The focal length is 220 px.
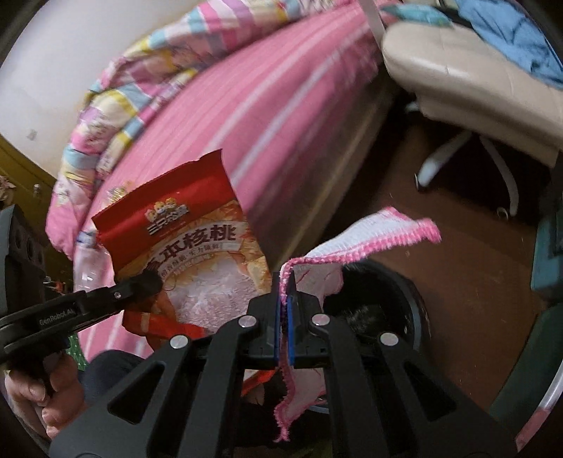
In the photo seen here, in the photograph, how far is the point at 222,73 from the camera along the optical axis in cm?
50.9

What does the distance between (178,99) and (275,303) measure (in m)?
0.79

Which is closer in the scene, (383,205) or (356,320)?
(356,320)

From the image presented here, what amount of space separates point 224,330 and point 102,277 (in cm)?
44.5

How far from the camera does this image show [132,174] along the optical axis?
470mm

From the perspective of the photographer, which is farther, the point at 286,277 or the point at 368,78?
the point at 368,78

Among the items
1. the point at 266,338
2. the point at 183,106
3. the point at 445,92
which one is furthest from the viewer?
the point at 183,106

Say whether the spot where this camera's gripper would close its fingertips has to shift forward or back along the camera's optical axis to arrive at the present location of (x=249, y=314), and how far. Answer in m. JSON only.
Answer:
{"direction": "back", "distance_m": 0.042}

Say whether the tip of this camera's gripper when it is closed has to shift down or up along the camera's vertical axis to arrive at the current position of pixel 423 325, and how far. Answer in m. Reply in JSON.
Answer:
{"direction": "down", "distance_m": 0.112}

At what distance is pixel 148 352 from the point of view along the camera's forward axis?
0.29m

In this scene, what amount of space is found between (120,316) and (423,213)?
82.9 cm

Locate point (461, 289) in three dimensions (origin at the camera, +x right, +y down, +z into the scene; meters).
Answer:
(0.513, 0.178, 0.442)

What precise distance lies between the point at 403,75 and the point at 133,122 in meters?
0.82

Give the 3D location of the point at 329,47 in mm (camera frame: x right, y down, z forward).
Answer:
(106, -402, 354)

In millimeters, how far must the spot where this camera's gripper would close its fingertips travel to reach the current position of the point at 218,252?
76

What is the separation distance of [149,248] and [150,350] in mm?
283

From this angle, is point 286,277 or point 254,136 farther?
point 254,136

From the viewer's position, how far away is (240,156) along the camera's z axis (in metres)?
0.34

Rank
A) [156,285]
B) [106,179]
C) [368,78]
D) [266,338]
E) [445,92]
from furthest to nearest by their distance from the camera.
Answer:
[106,179], [368,78], [445,92], [156,285], [266,338]

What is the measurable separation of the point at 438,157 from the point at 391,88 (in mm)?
297

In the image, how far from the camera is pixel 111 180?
58.8cm

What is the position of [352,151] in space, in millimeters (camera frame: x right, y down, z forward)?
(176, -186, 498)

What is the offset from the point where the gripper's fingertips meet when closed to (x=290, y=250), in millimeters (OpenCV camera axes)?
(17, 14, 330)

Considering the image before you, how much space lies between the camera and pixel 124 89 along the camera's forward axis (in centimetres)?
52.4

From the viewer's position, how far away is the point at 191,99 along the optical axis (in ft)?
1.67

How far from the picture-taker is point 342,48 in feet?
1.19

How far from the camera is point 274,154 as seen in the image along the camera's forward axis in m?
0.35
